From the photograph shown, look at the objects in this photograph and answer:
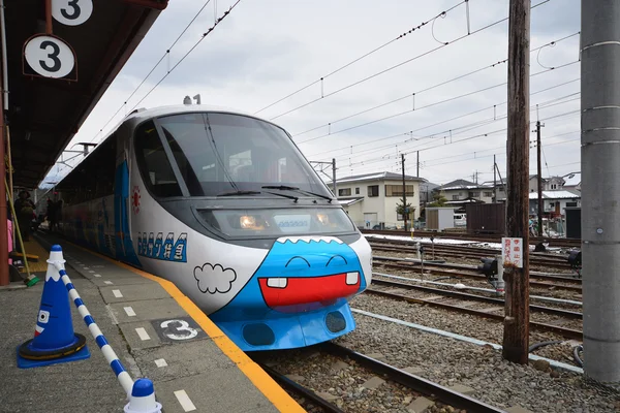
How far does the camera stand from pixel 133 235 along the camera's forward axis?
5551 mm

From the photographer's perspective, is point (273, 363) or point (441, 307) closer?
point (273, 363)

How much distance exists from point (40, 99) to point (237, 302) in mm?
8020

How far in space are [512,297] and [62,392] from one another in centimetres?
482

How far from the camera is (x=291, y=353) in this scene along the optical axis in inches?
202

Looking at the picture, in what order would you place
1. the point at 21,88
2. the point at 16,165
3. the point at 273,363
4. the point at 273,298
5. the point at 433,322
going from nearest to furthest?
the point at 273,298 → the point at 273,363 → the point at 433,322 → the point at 21,88 → the point at 16,165

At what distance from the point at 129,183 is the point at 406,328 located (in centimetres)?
440

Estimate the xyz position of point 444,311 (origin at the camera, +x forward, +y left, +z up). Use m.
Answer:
(7.64, -2.38, -1.85)

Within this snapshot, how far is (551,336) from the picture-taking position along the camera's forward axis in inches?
245

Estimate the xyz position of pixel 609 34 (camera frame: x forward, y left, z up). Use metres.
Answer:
(4.65, -3.22, 1.85)

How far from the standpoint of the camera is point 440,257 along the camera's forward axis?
1605 centimetres

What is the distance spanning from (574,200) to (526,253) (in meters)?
48.1

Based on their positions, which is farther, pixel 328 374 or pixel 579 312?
pixel 579 312

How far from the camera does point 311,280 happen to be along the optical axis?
4.05 metres

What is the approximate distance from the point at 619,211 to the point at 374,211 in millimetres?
40869

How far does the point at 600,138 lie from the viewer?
4.71 meters

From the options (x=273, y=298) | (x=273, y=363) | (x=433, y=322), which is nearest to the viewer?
(x=273, y=298)

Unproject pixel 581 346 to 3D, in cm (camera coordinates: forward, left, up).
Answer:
(555, -348, -180)

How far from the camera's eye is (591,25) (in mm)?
4754

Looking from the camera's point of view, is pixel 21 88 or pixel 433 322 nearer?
pixel 433 322

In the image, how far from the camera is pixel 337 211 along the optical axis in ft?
17.2

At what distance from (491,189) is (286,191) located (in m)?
60.5

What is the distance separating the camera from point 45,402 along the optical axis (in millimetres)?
2441
